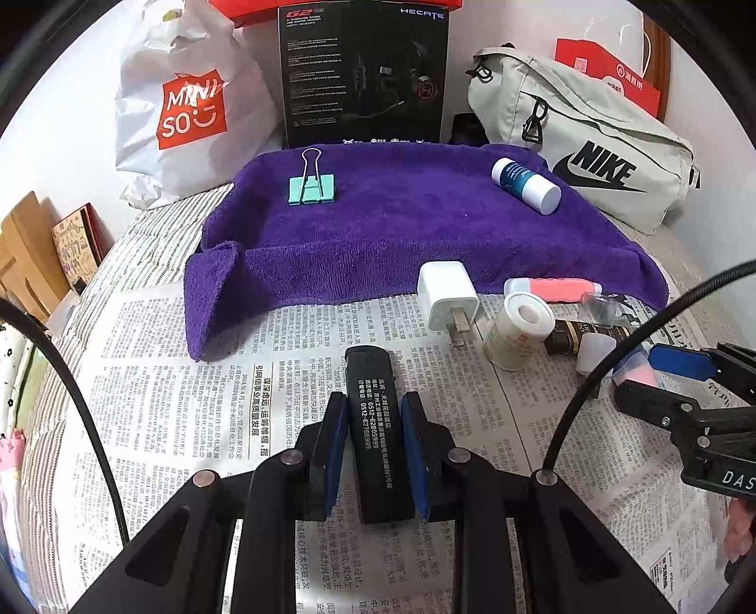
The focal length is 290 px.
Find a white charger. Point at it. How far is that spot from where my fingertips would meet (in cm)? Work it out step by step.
Where the fingertips would meet: at (372, 403), depth ≈ 13.1 cm
White charger: at (447, 297), depth ≈ 13.6 cm
Forward = object depth − fingertip depth = 13.6 − 13.1 = 0.5 cm
Right of the fingertips ≈ 3.6 cm
Down from the fingertips ≈ -5.0 cm
Total distance = √(forward² + right² + down²) = √(0.5² + 3.6² + (-5.0)²) = 6.2 cm
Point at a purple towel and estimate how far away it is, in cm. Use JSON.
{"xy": [410, 205], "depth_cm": 23.6}
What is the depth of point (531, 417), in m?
0.120
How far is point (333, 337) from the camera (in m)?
0.153
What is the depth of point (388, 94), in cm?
28.0
